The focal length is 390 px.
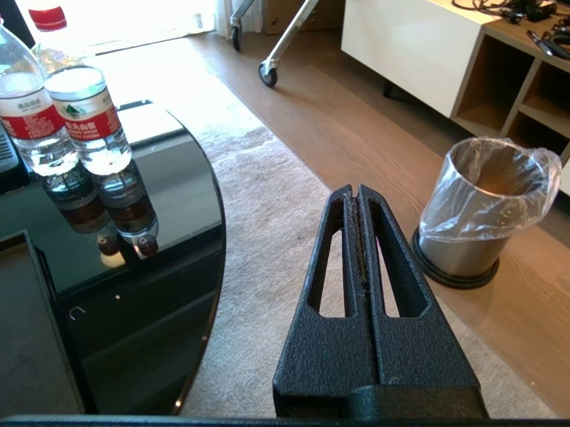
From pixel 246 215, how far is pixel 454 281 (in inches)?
22.78

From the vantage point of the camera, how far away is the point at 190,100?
59.50 inches

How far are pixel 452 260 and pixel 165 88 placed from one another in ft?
4.14

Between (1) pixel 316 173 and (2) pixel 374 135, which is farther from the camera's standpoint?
(2) pixel 374 135

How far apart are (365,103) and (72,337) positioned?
1.37 meters

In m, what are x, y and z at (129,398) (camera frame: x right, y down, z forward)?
(-0.136, 0.162, 0.348)

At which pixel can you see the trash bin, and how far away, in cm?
(485, 207), 72.3 cm

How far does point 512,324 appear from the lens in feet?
2.80

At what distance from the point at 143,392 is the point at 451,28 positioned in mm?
1240

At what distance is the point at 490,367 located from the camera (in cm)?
78.4

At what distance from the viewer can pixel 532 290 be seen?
3.005ft

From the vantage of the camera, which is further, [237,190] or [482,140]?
[237,190]

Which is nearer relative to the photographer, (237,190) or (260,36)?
(237,190)

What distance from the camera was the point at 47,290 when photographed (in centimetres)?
42.1

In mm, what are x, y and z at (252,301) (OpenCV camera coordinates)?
(-76, 206, 912)

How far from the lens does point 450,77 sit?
1.21 m

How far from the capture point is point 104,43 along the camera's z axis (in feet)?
5.96

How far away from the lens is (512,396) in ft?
2.44
